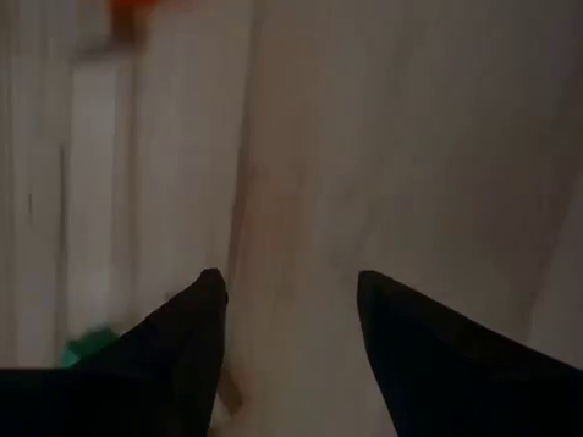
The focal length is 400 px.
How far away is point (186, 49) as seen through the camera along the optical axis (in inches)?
8.14

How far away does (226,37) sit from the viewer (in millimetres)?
196

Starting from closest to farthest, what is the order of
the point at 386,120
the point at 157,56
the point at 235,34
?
the point at 386,120
the point at 235,34
the point at 157,56

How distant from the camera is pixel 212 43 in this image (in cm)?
20.0

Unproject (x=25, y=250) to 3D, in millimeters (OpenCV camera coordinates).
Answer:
(-213, 26, 298)

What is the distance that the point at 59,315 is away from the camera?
289 millimetres

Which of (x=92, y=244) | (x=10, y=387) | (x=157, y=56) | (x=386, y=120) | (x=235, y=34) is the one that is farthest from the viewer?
(x=92, y=244)

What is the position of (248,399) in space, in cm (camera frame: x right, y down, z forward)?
(-2.4, 10.3, 22.1)

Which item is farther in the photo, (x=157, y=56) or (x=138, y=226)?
(x=138, y=226)

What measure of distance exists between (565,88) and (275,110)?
112mm

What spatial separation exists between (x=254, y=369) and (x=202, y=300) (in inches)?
5.93

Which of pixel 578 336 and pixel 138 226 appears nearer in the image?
pixel 578 336

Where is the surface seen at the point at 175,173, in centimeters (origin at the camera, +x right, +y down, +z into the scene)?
(-6.6, -2.5, 22.1)

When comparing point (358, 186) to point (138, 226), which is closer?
point (358, 186)

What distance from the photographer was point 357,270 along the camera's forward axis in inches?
7.22

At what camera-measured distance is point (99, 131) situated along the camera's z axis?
243 mm

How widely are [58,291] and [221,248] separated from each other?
0.528 ft

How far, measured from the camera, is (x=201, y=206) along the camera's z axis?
8.53 inches

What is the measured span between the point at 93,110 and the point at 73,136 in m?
0.03

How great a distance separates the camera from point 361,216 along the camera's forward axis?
18.0 centimetres

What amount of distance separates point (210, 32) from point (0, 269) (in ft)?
0.91

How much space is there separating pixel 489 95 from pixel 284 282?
12.0 cm

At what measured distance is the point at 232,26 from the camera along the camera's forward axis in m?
0.19
